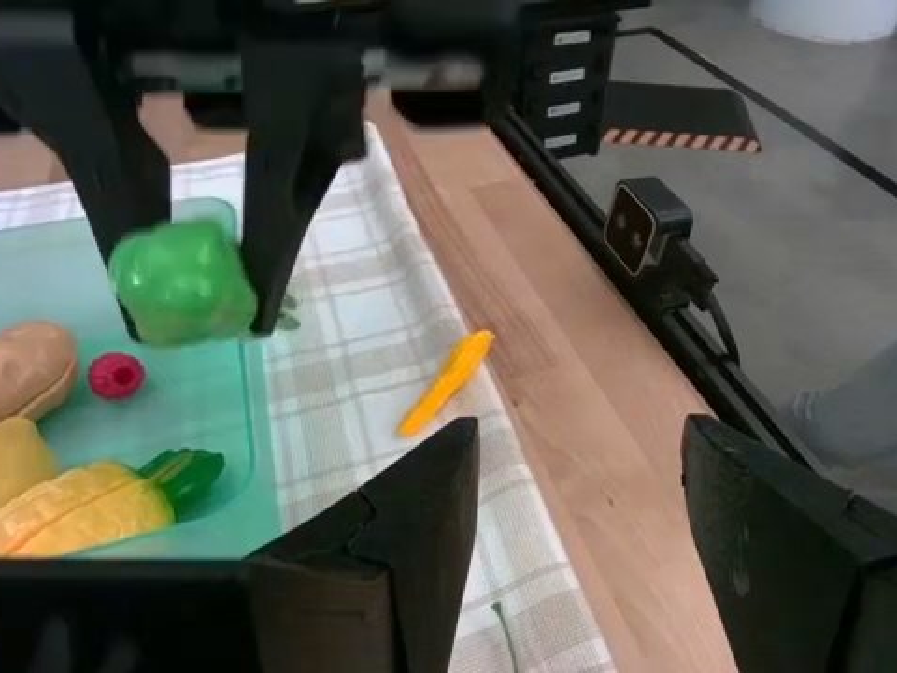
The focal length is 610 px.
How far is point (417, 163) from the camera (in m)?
0.465
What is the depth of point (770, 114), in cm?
246.0
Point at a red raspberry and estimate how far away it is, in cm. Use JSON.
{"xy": [118, 371], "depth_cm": 28.7}
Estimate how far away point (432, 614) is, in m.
0.076
